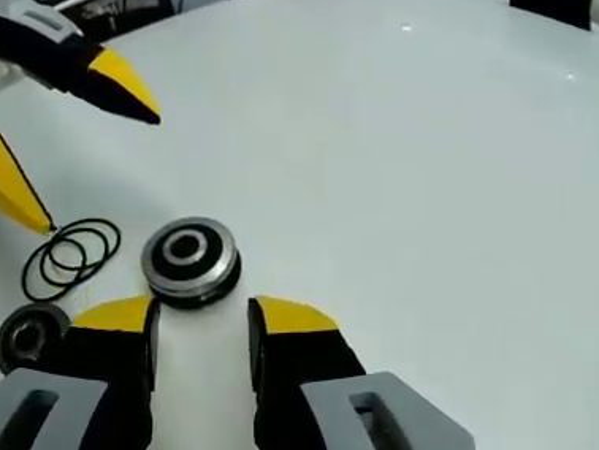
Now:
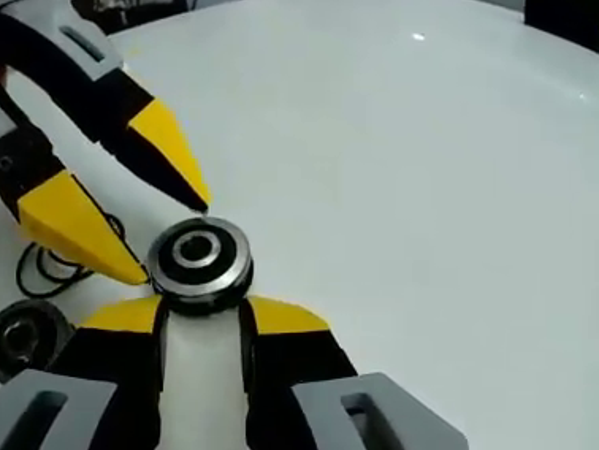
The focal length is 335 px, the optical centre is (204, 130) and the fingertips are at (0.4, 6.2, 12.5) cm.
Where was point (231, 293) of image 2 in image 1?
[219, 286]
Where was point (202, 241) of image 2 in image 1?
[190, 239]
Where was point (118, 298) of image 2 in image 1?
[111, 298]
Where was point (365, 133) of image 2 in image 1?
[350, 126]
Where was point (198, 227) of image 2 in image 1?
[187, 226]
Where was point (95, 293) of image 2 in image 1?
[96, 295]
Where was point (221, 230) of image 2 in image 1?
[207, 228]
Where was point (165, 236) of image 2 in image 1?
[157, 237]
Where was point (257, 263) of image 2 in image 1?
[248, 260]
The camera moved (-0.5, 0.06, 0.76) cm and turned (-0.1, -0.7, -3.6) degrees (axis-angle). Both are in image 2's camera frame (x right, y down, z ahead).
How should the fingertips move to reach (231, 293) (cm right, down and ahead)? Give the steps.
Same point in image 1: (219, 286)
Lens distortion: too large to triangulate
Depth by eye ≈ 11.6 cm
Right of the camera ≈ 1.0 cm
Down from the camera ≈ 6.1 cm
From the fingertips = (right, down, depth) − fingertips = (1.0, 6.1, 11.6) − (0.4, 6.2, 12.5) = (0.6, -0.1, -0.9) cm
Is that point where the fingertips would close? yes
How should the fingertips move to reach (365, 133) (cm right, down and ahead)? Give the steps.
Same point in image 1: (350, 126)
Lens distortion: too large to triangulate
Depth by eye ≈ 21.5 cm
Right of the camera ≈ 11.2 cm
Down from the camera ≈ 0.2 cm
From the fingertips = (right, down, depth) − fingertips = (11.2, 0.2, 21.5) − (0.4, 6.2, 12.5) = (10.8, -6.0, 9.0) cm
Is that point where the fingertips would close? no
